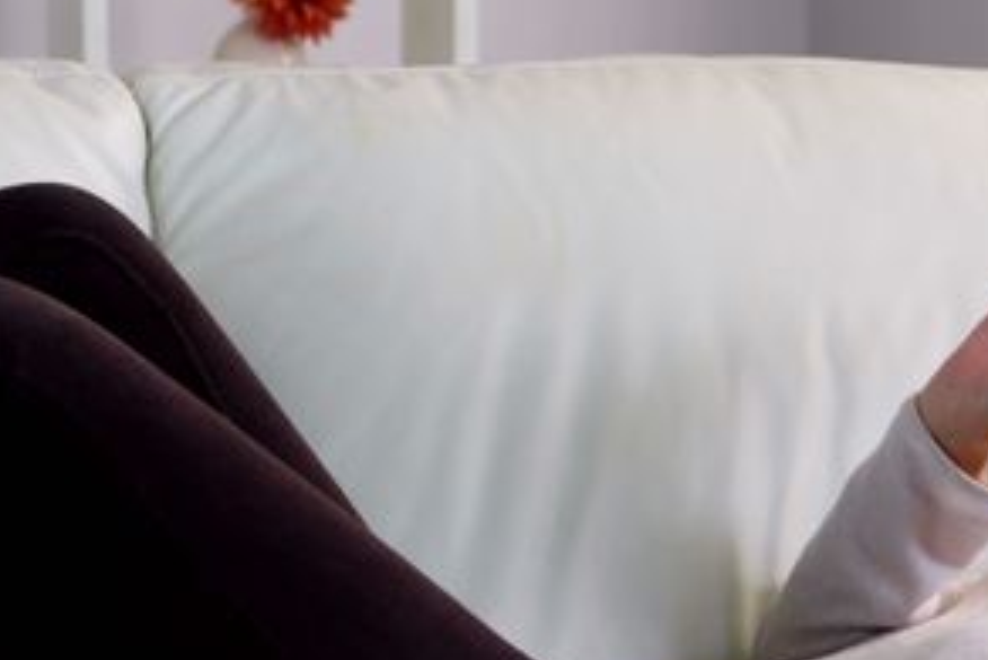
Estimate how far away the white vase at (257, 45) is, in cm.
378.9
